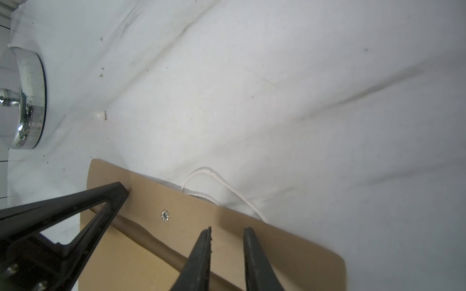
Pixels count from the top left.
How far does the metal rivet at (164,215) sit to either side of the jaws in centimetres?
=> Should be 5.1 cm left.
